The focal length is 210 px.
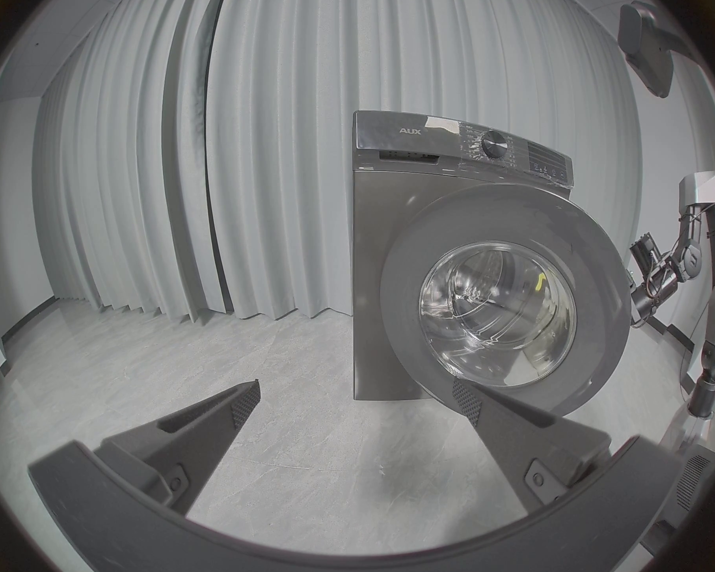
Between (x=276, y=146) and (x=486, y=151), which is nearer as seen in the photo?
(x=486, y=151)

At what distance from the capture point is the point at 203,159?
2.374ft

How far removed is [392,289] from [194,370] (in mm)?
929

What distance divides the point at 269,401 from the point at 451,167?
88.6 centimetres

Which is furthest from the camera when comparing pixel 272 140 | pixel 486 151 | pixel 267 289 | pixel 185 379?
pixel 267 289

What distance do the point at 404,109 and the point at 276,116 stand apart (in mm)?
591

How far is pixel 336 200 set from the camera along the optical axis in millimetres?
896

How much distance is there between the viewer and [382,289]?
0.451 metres

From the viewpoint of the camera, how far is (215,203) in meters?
0.810

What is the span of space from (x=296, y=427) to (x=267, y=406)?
14.1 centimetres

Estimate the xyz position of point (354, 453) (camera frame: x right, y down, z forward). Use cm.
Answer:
(-0.6, 49.5, 50.6)

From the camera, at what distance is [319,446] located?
0.522 meters

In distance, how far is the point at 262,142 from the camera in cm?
74.9

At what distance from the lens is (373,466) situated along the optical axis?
470 mm

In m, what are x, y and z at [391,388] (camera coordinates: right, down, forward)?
(0.113, 0.339, 0.632)

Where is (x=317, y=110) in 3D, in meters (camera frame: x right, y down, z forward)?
(-0.179, -0.805, 0.743)

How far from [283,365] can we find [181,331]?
2.383 ft

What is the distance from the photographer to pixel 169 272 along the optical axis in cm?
84.6

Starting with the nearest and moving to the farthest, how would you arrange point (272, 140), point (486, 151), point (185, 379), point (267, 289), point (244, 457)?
point (486, 151) < point (244, 457) < point (185, 379) < point (272, 140) < point (267, 289)

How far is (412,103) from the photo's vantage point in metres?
0.723

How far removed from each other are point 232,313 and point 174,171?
0.873 m

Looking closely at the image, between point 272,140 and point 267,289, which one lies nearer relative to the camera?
point 272,140

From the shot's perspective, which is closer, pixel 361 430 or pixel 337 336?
pixel 361 430
